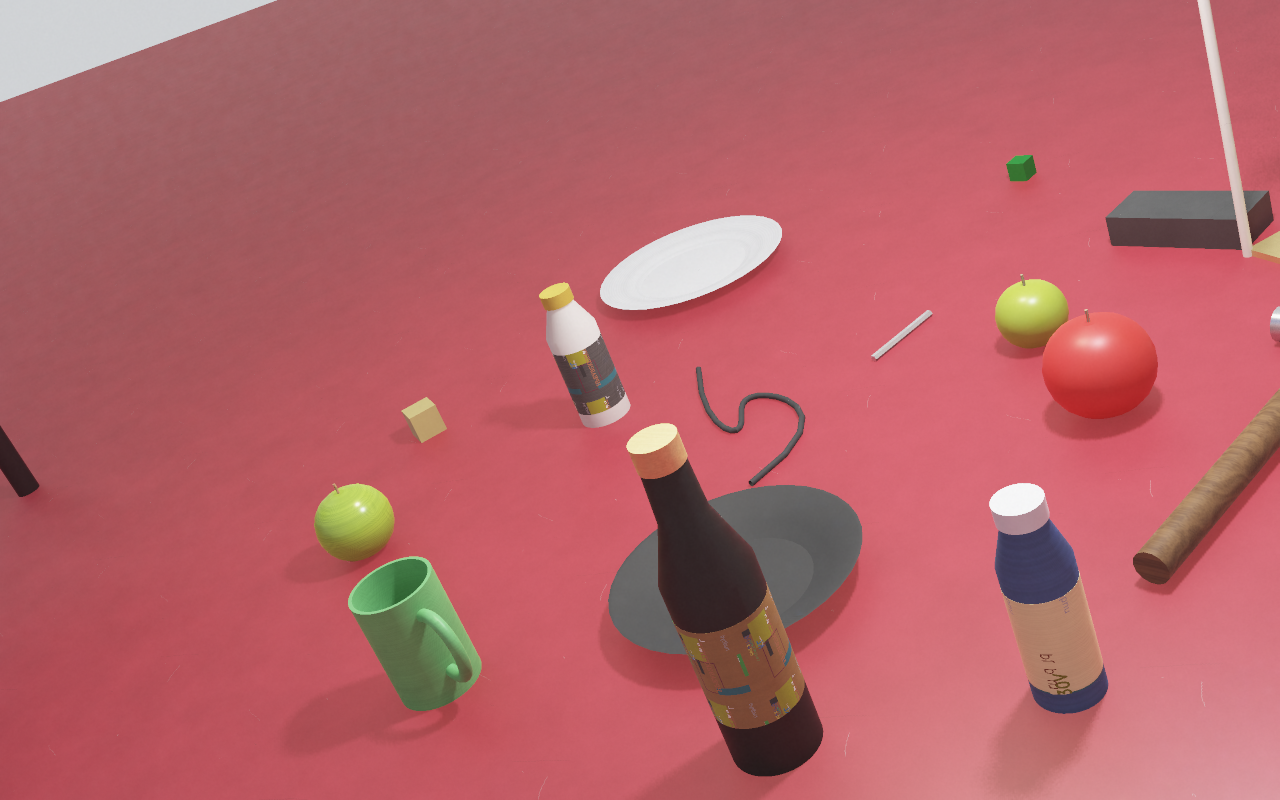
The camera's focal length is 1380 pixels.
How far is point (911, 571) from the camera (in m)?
0.968
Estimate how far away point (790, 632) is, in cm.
95.7
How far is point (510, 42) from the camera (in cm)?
319.5
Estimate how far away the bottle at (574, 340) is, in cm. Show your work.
Actual span: about 14.5 cm
Opposite edges: (552, 286), (610, 423)
Span in the image = sqrt((610 - 552)^2 + (423 - 286)^2) = 149 px
Distance = focal length * actual span / span in the image = 1380 * 14.5 / 149 = 134.3 cm
